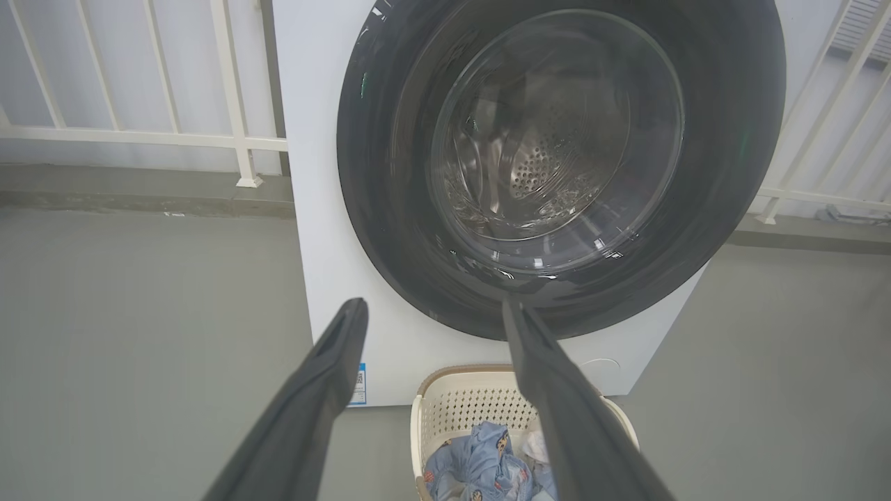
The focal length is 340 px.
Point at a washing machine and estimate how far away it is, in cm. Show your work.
Pixel: (533, 136)
Edges: (295, 202), (750, 202)
Apparent size = 750 - 295 = 455 px
Physical size ~ 52.7 cm
Depth = focal length * physical size / apparent size = 340 * 52.7 / 455 = 39.4 cm
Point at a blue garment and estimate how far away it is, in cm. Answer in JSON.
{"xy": [475, 472], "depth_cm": 44.0}
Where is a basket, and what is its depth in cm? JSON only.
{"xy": [468, 394], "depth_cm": 54.9}
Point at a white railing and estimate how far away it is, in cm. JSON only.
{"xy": [239, 141], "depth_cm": 99.7}
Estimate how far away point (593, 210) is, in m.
0.477
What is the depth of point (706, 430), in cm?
62.6
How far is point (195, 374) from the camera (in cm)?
60.0
